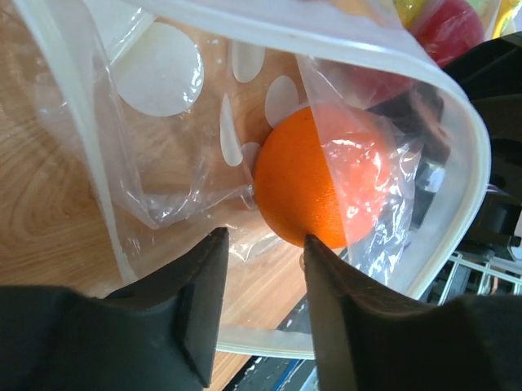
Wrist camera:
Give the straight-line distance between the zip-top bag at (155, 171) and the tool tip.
About 5.7 centimeters.
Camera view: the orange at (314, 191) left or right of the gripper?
Right.
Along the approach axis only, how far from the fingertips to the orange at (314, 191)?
About 1.4 centimeters.
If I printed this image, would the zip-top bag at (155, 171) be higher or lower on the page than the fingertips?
Higher.
